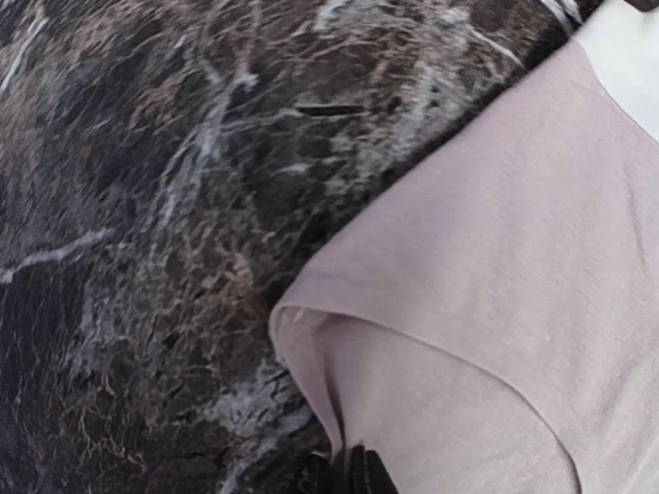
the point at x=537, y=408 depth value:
9 centimeters
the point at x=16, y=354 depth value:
10 centimeters
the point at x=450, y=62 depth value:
10 centimeters
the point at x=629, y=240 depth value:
9 centimeters
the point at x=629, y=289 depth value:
9 centimeters
